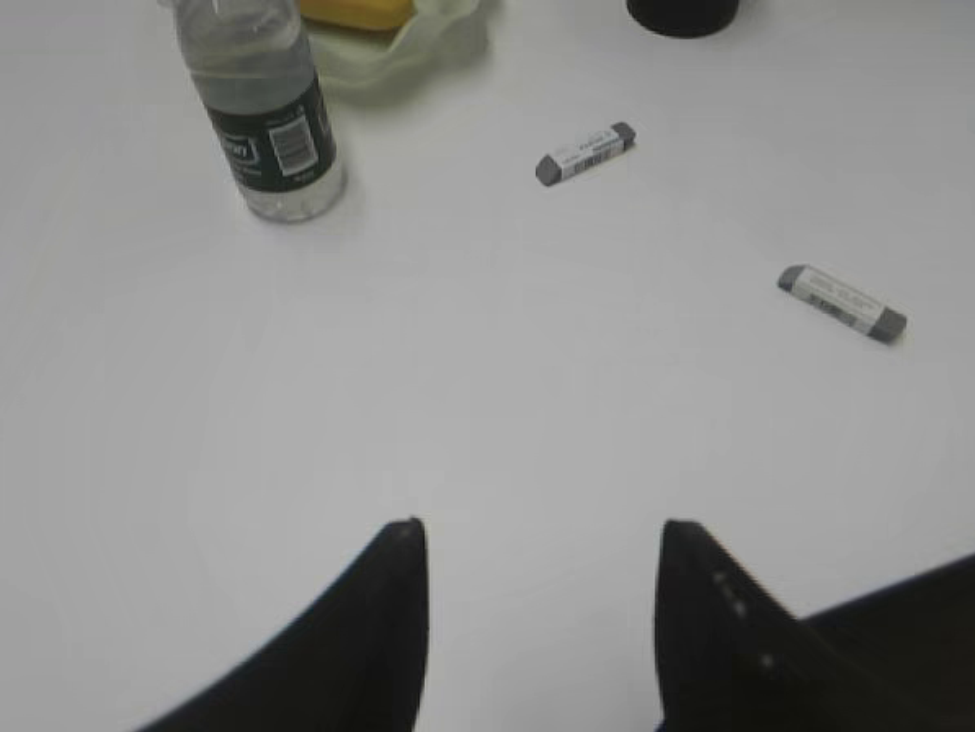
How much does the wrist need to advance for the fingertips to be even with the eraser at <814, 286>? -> 30.6 centimetres or so.
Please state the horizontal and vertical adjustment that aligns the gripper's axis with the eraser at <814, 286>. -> Move 14.7 centimetres right and 4.1 centimetres down.
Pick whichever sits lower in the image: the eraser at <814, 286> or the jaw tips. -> In the image, the jaw tips appear lower than the eraser at <814, 286>.
